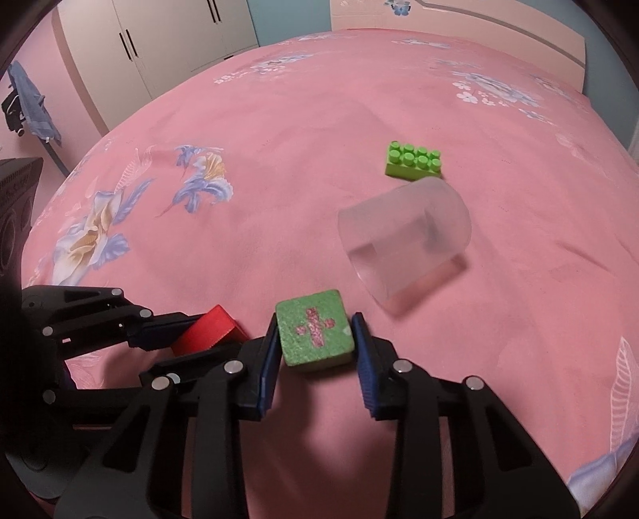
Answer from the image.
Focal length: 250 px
the green cube @ <314, 335> distance from the point at <321, 149>: 0.17 metres.
depth to the point at <165, 112>: 0.43 metres.
depth reading for the green cube @ <314, 335>: 0.09 metres.
viewer distance to the point at <321, 149>: 0.20 metres.
the point at <511, 154> camera range: 0.17 metres.
lens-to-point at <174, 298> distance: 0.14 metres.
